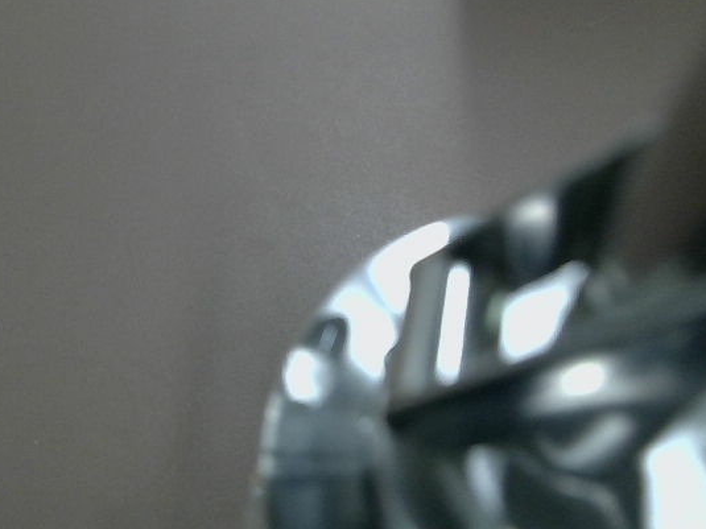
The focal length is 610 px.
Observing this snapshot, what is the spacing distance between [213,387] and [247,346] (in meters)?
0.02

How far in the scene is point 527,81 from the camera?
32.2 centimetres

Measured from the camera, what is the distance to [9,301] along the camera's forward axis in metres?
0.24

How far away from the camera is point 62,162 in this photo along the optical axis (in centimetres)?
28.1

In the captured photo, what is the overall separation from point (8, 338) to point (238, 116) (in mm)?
144

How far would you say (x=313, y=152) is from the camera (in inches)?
11.41

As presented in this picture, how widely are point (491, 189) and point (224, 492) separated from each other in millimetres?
172

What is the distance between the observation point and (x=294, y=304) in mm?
244

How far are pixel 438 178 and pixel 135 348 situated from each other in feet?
0.50

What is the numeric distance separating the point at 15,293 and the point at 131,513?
0.10m

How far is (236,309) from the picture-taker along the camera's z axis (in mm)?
242

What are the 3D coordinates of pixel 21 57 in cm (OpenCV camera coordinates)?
(-17.6, -11.0, 32.1)

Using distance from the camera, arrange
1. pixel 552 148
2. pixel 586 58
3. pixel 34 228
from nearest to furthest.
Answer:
pixel 34 228, pixel 552 148, pixel 586 58

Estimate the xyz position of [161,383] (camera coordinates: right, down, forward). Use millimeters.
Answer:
(-70, 44, 223)

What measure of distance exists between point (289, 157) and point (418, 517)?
168 millimetres

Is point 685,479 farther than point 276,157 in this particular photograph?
No

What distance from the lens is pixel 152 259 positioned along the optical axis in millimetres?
253

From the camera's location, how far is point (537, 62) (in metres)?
0.33

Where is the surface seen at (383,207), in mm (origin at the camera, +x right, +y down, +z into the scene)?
(14, -25, 272)

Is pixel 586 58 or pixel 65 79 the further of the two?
pixel 586 58

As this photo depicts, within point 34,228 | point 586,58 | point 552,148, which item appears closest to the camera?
point 34,228

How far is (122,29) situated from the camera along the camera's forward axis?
33.6 centimetres

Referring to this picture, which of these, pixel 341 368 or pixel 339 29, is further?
pixel 339 29
